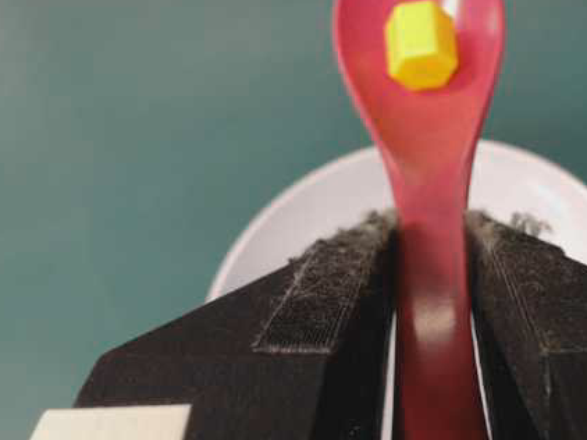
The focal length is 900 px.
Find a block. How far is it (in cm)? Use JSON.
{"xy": [423, 43], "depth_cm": 15.3}
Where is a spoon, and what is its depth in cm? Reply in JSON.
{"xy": [424, 102], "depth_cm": 15.8}
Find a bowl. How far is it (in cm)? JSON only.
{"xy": [559, 206], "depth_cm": 33.0}
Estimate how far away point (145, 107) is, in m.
0.460
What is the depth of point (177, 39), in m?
0.484
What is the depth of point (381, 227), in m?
0.140
